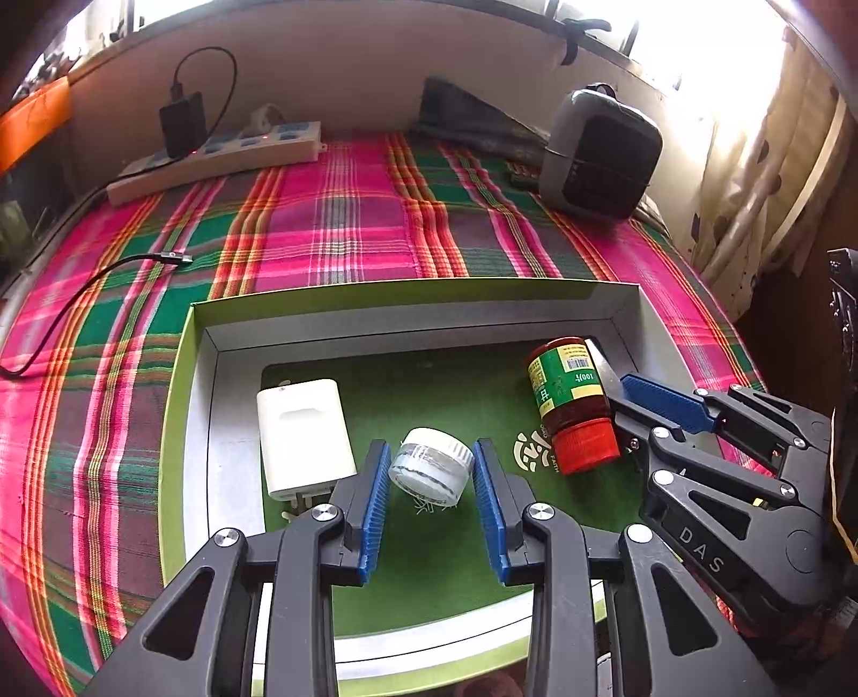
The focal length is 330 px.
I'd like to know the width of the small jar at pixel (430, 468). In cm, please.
roughly 2.6 cm
